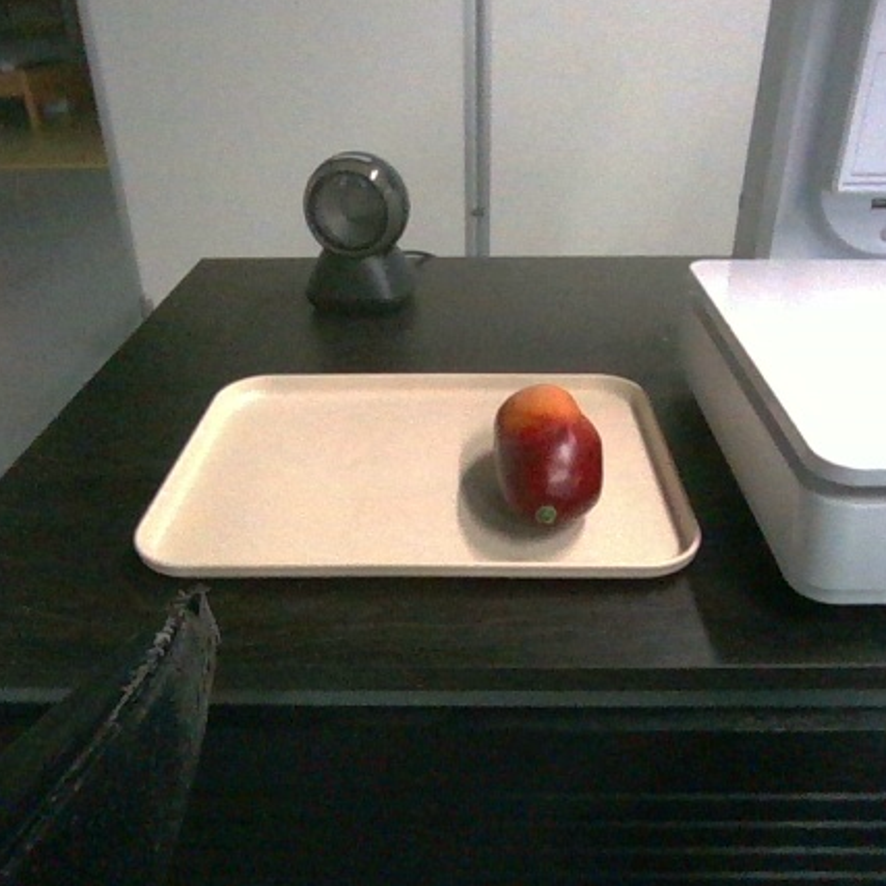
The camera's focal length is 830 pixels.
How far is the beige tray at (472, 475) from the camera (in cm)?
50.2
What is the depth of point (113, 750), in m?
0.08
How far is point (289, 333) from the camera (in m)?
0.71
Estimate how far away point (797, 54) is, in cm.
61.4
